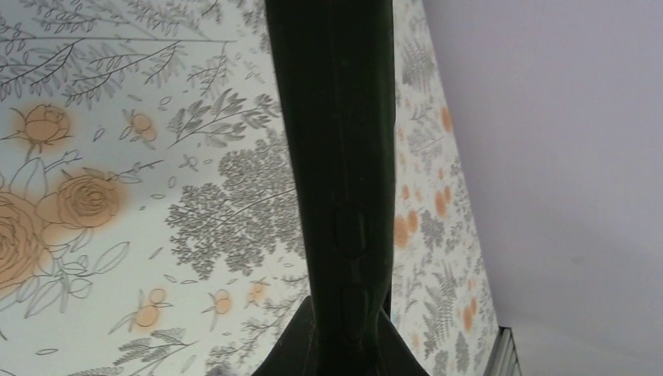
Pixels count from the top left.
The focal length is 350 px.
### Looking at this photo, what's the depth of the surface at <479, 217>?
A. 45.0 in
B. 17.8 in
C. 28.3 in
C. 28.3 in

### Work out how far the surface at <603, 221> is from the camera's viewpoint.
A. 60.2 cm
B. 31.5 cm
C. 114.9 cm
A. 60.2 cm

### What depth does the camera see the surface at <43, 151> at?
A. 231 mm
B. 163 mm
B. 163 mm

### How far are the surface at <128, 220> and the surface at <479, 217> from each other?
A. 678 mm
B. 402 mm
A. 678 mm

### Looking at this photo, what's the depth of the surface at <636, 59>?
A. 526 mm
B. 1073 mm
A. 526 mm

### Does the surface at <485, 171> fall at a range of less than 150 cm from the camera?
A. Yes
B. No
A. Yes

